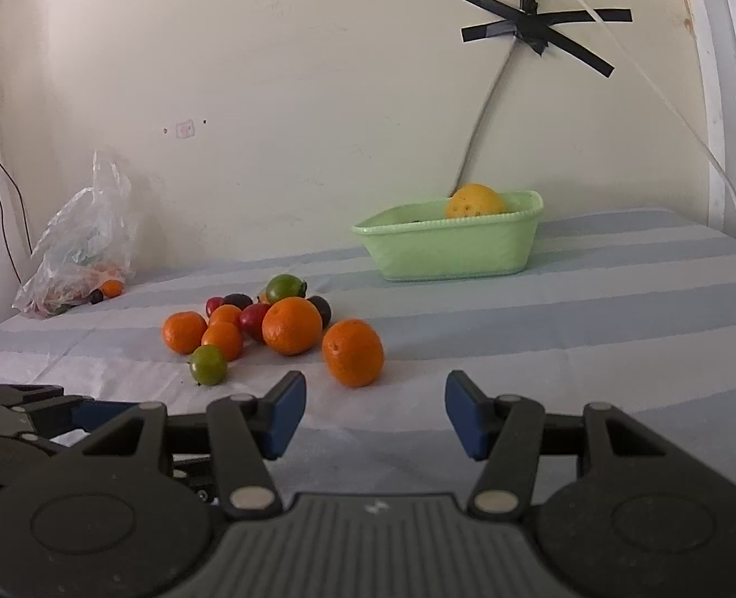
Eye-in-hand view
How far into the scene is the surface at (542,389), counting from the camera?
191 mm

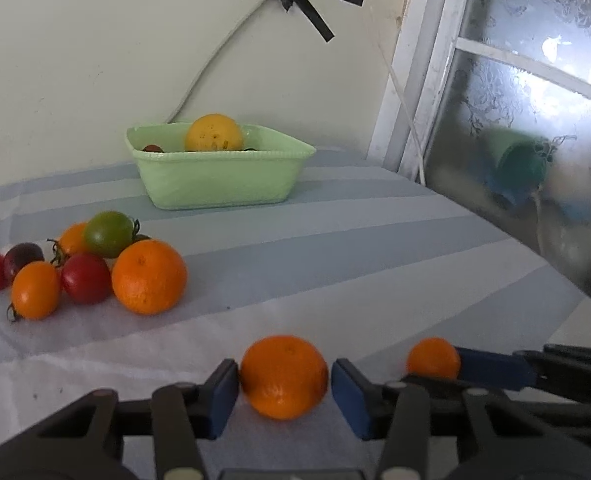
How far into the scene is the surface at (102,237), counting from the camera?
189 mm

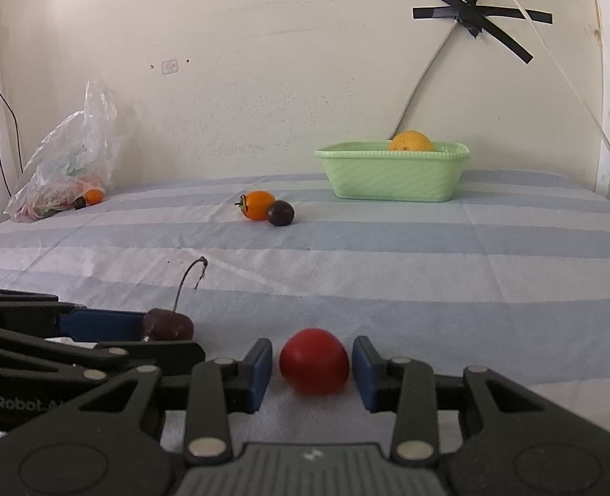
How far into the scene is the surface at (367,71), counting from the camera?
480 mm

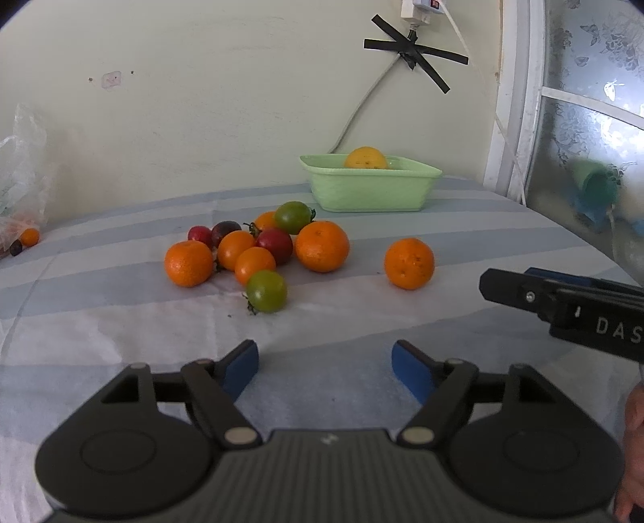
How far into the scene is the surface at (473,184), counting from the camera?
537 mm

